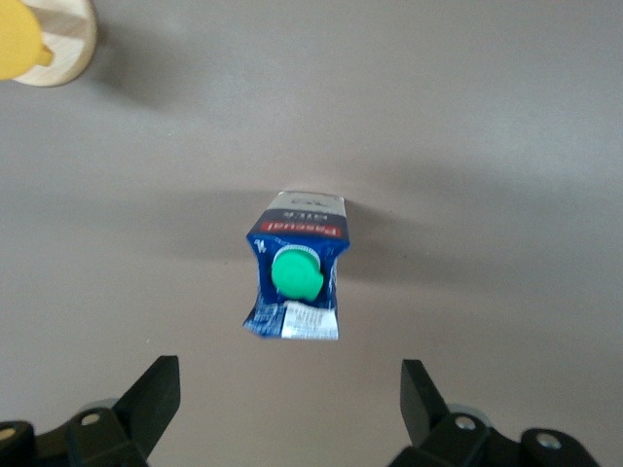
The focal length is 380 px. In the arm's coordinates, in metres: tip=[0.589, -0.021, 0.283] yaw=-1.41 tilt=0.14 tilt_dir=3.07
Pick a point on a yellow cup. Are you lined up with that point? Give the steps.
Yellow cup: pixel (24, 51)
Going straight down, the gripper lands at: (303, 301)
Gap right in the image ≈ -0.204 m
Gap up in the image ≈ 0.173 m
Image right, in the arm's axes = (cos(yaw), sin(yaw)) = (cos(-1.41), sin(-1.41)) = (0.160, -0.987)
Image up, in the arm's axes = (-sin(yaw), cos(yaw)) = (0.987, 0.160)
Move = gap right × image right + gap up × image up = -0.204 × (0.160, -0.987) + 0.173 × (0.987, 0.160) = (0.138, 0.229) m
Target = tip + move = (0.589, -0.021) + (0.138, 0.229) = (0.727, 0.208) m
Length of the move = √(0.138² + 0.229²) = 0.267 m
Lined up (within 0.02 m)? 0.267 ≥ 0.02, so no
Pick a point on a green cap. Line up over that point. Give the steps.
Green cap: pixel (297, 276)
Going straight down, the gripper lands at: (303, 301)
Gap right in the image ≈ -0.003 m
Gap up in the image ≈ 0.019 m
Image right, in the arm's axes = (cos(yaw), sin(yaw)) = (cos(-1.41), sin(-1.41)) = (0.160, -0.987)
Image up, in the arm's axes = (-sin(yaw), cos(yaw)) = (0.987, 0.160)
Move = gap right × image right + gap up × image up = -0.003 × (0.160, -0.987) + 0.019 × (0.987, 0.160) = (0.018, 0.006) m
Target = tip + move = (0.589, -0.021) + (0.018, 0.006) = (0.607, -0.015) m
Length of the move = √(0.018² + 0.006²) = 0.019 m
Lined up to begin with (within 0.02 m)? 0.019 < 0.02, so yes
